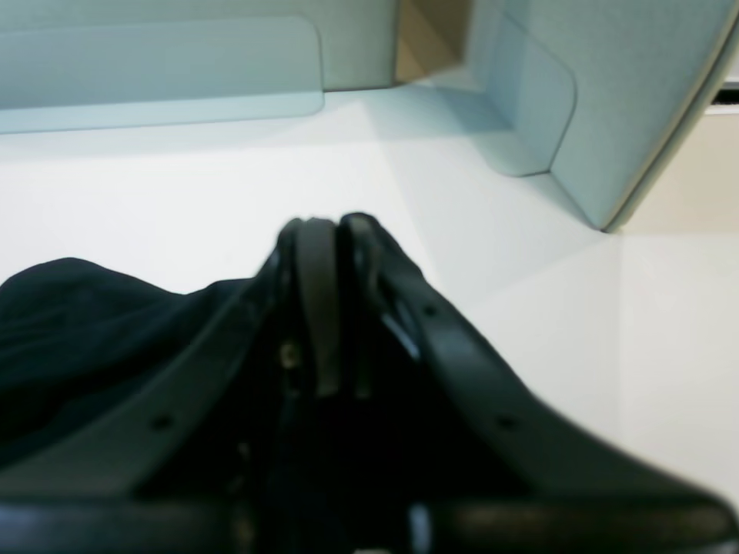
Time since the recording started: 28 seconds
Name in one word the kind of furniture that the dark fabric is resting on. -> Table
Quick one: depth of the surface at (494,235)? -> 42 cm
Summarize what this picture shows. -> A dark gripper reaches over a dark piece of fabric on a white table, with pale grey-green panels and translucent sheets standing at the back.
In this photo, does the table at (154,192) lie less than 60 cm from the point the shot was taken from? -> yes
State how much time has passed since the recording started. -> 28 seconds have passed since the recording started.
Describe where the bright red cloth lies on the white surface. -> The cloth is not bright red but very dark, nearly black, and it lies in the lower left part of the white surface.
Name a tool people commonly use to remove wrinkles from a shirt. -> A clothes iron
